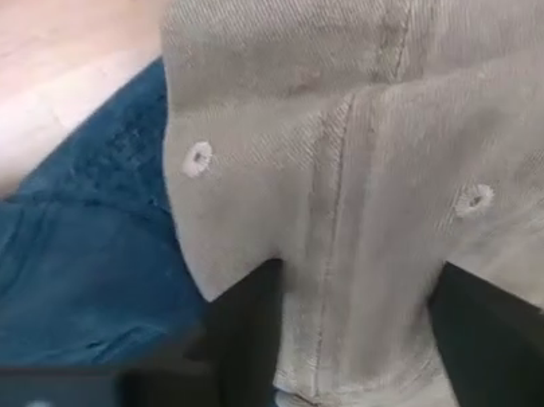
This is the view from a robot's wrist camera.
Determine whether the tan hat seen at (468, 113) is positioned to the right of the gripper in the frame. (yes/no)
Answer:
yes
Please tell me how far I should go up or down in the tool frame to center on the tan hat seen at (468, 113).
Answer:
up: 42 millimeters
